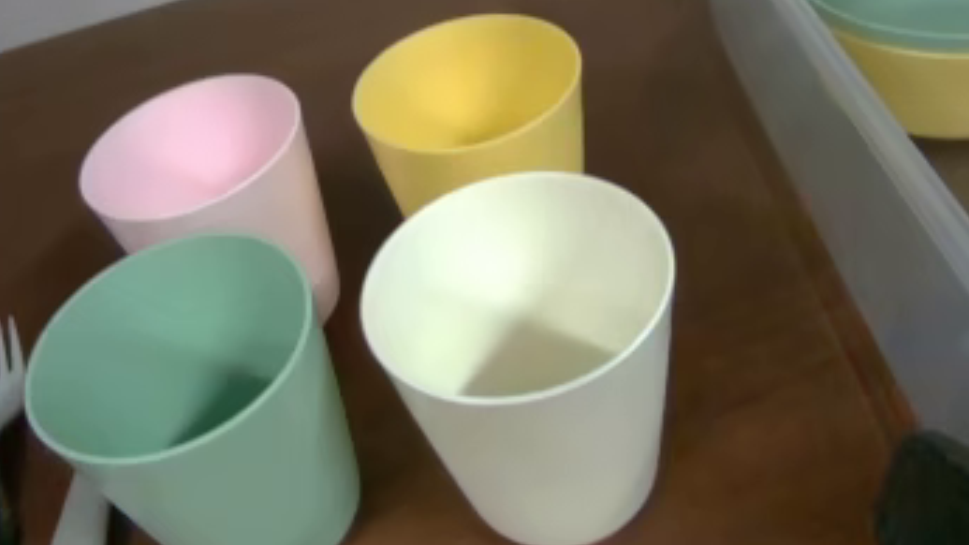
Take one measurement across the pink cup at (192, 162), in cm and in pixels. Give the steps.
Physical size ≈ 8.0 cm
Endpoints: (105, 132), (320, 207)
Size in the image = √((320 - 105)² + (207 - 132)²) = 228 px
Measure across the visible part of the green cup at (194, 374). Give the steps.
Physical size ≈ 10.0 cm
Endpoints: (90, 283), (352, 513)
Size in the image = √((352 - 90)² + (513 - 283)²) = 349 px
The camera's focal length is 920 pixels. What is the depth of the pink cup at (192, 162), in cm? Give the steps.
Depth = focal length · physical size / size in the image = 920 · 8.0 / 228 = 32.3 cm
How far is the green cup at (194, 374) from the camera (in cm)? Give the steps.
Depth = focal length · physical size / size in the image = 920 · 10.0 / 349 = 26.4 cm
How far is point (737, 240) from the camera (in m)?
0.333
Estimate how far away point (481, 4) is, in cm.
51.5
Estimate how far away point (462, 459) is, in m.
0.225
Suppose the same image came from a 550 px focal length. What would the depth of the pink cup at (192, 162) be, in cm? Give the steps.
Depth = focal length · physical size / size in the image = 550 · 8.0 / 228 = 19.3 cm
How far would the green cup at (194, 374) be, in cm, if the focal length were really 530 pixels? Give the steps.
Depth = focal length · physical size / size in the image = 530 · 10.0 / 349 = 15.2 cm
